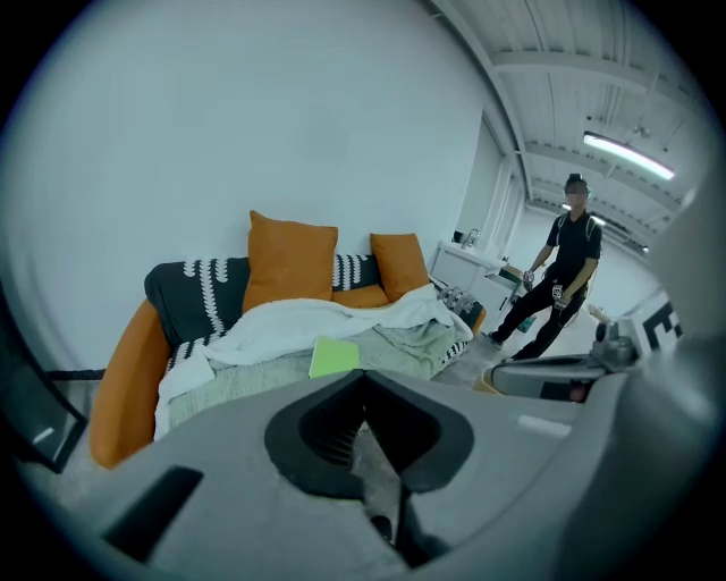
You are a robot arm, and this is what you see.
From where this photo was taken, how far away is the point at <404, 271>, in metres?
The camera is 1.015 m from the point at <404, 271>.
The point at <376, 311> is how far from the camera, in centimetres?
Its depth is about 85.1 cm.
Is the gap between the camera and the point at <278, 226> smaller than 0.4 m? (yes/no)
No
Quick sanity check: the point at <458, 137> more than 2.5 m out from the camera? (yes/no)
No
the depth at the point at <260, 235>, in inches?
Depth: 22.5 in.
